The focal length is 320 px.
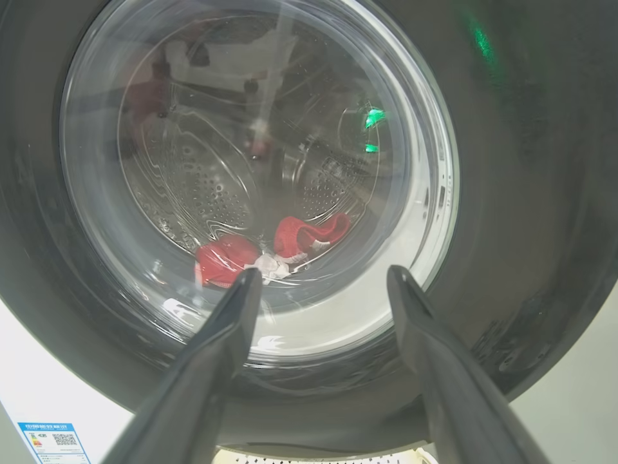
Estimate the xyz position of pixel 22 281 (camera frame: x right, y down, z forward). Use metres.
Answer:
(-0.239, 0.041, 0.264)

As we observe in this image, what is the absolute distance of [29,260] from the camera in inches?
10.38

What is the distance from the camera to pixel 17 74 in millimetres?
217

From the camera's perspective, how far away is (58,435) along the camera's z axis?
40.5 centimetres

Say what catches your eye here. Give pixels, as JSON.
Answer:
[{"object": "clothes", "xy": [297, 236]}]

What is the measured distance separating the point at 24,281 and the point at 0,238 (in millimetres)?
41

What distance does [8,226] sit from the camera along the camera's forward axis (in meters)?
0.251

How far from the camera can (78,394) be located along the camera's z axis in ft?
1.233

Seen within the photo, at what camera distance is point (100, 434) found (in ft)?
1.343

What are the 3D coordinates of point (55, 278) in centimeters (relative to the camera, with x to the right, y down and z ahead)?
(-22.1, 4.0, 27.8)

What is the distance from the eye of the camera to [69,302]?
0.285 metres

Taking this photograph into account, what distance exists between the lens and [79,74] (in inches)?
9.56
